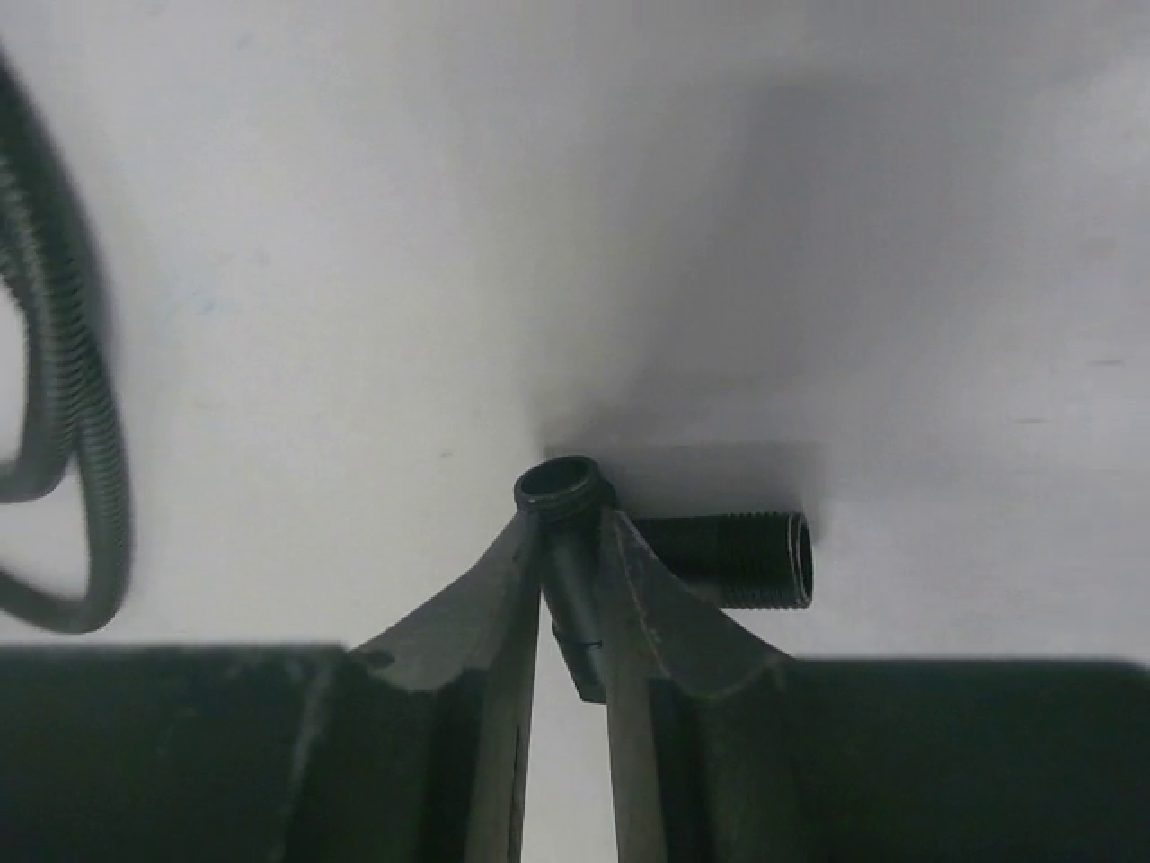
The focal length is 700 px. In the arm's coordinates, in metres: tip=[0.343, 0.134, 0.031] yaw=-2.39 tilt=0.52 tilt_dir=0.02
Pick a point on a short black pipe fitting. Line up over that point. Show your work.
Short black pipe fitting: at (566, 491)
Where the gripper would land: (570, 524)
Offset right in the image ≈ 0.002 m
Offset up in the image ≈ 0.012 m
Image right, in the arm's axes = (cos(yaw), sin(yaw)) = (cos(-2.39), sin(-2.39)) = (-0.731, -0.683)
Image up, in the arm's axes = (-sin(yaw), cos(yaw)) = (0.683, -0.731)
Move = offset right × image right + offset up × image up = 0.002 × (-0.731, -0.683) + 0.012 × (0.683, -0.731) = (0.007, -0.010) m
Goal = tip + move = (0.343, 0.134) + (0.007, -0.010) = (0.350, 0.124) m
Length of the move = √(0.007² + (-0.010)²) = 0.012 m
Lined up to begin with (within 0.02 m)? 0.012 < 0.02, so yes
